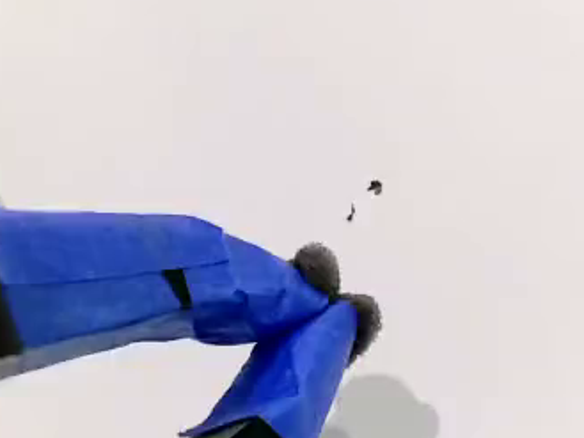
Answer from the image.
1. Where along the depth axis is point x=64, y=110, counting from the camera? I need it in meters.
roughly 0.258 m
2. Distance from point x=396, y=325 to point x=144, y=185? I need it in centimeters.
roughly 8.8 cm
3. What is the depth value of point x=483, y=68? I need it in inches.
roughly 7.6 in
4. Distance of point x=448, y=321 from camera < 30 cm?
yes
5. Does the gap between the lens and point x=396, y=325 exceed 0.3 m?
no
